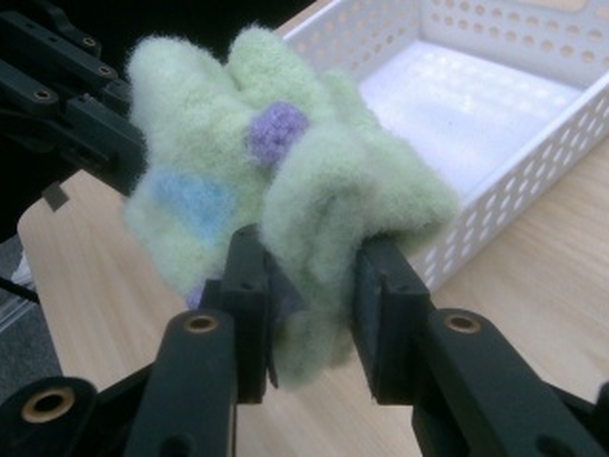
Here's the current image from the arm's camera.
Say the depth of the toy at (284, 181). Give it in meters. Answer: 0.082 meters
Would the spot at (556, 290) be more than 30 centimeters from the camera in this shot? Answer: nope
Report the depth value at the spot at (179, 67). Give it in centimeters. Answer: 11.7 centimeters
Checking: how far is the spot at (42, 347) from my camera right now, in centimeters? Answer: 115.0 centimeters
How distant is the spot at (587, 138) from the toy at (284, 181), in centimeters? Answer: 25.7 centimeters
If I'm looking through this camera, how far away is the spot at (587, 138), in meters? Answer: 0.265 meters
